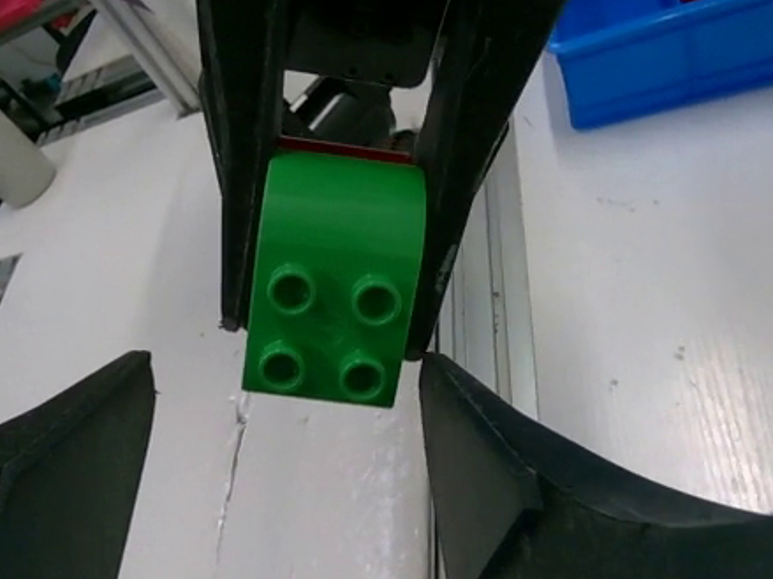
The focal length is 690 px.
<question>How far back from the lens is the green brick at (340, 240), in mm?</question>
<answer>The camera sees the green brick at (340, 240) at a depth of 132 millimetres.</answer>
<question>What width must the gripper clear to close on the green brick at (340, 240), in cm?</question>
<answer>The real width of the green brick at (340, 240) is roughly 3.1 centimetres.</answer>
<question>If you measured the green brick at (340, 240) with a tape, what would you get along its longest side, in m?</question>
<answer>The object referred to as the green brick at (340, 240) is roughly 0.049 metres long.</answer>
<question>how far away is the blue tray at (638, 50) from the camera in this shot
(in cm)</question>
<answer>From the viewpoint of this photo, the blue tray at (638, 50) is 46.8 centimetres away.</answer>
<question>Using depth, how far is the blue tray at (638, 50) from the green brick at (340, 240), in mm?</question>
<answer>A straight line from the blue tray at (638, 50) to the green brick at (340, 240) would be 426 millimetres long.</answer>
